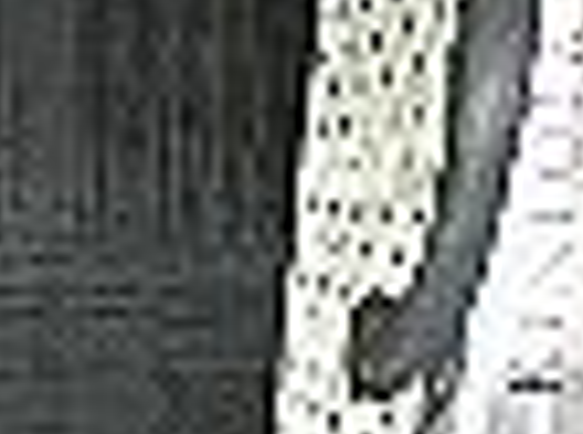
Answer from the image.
what's the real distance the point at (196, 174) to the basket at pixel (355, 164)
8.2cm
Tell me whether the point at (196, 174) is closer to the camera than the basket at pixel (355, 164). Write 1 for yes and 0 for no.
0
Depth reading at the point at (323, 248)?
35.1cm
So how much further back is the point at (79, 344) than the point at (333, 428), then?
6.1cm
Distance of the point at (344, 142) from camera < 70cm? Write 1 for yes and 0 for no.
1
What distance is the point at (312, 238) from the camera at?
36.6cm
How far away from the viewer does the point at (323, 185) sit?
36.1cm
